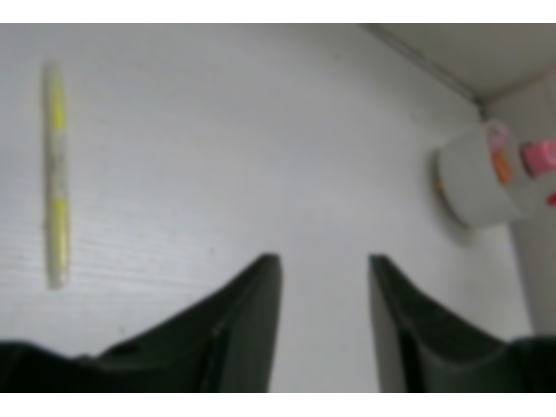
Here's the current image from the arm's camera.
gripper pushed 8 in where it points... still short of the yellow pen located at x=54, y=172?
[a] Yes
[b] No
b
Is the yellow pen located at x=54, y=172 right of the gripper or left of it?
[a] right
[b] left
b
